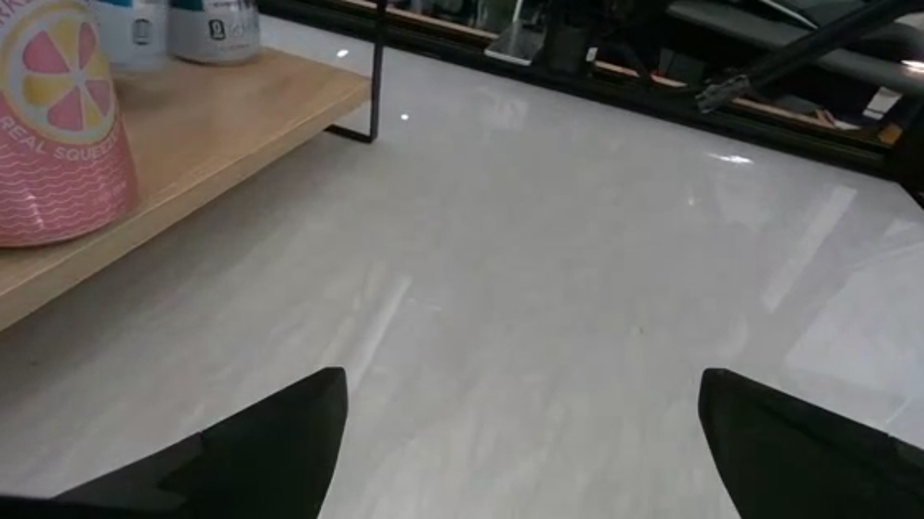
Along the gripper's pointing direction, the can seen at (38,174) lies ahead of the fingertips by 2.6in.
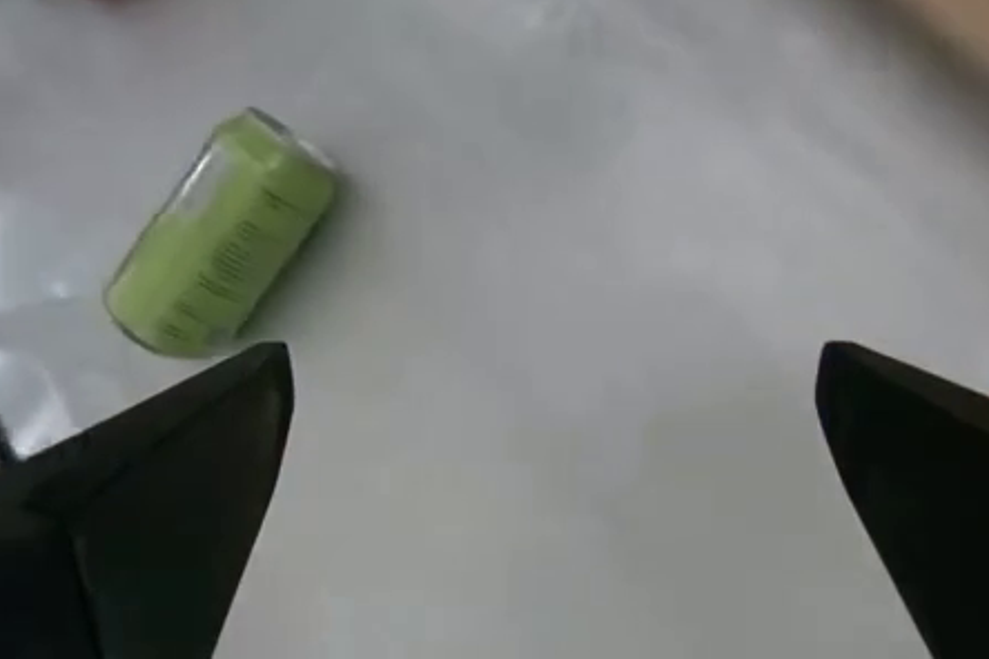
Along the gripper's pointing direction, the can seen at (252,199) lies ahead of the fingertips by 8.9in.
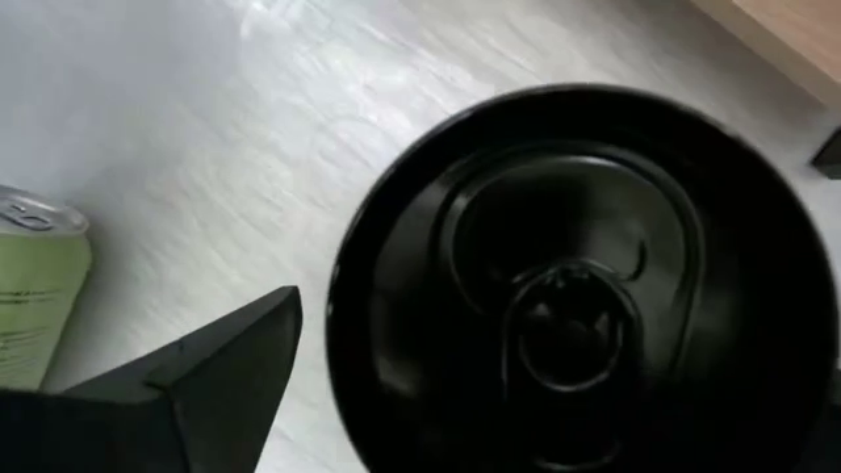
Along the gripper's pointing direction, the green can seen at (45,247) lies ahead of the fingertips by 2.4in.
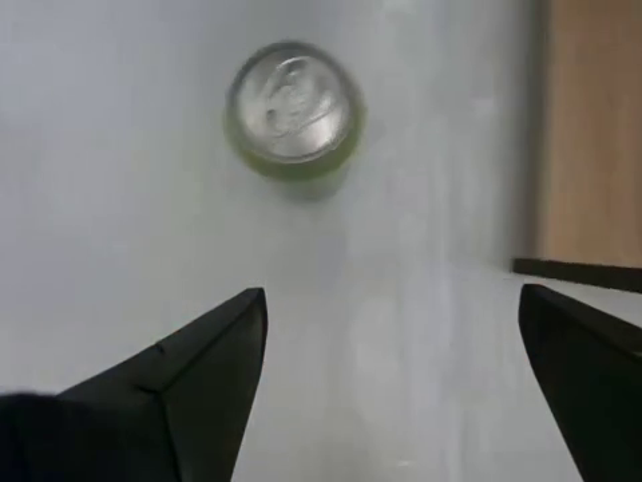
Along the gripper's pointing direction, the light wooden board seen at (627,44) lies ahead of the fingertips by 8.4in.
